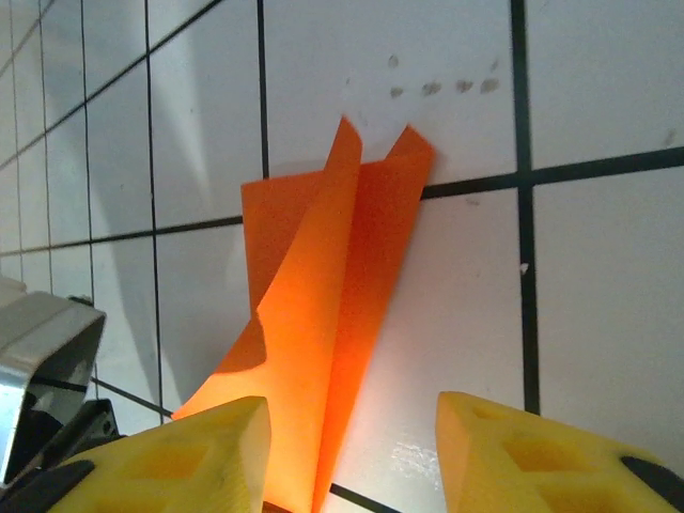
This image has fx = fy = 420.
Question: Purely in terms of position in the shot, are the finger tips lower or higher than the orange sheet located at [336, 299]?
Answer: Lower.

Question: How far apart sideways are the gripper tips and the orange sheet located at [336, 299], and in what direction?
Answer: Left by 0.4 cm.

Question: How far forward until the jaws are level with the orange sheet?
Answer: 4.0 cm.

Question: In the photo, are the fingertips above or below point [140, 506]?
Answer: Above.

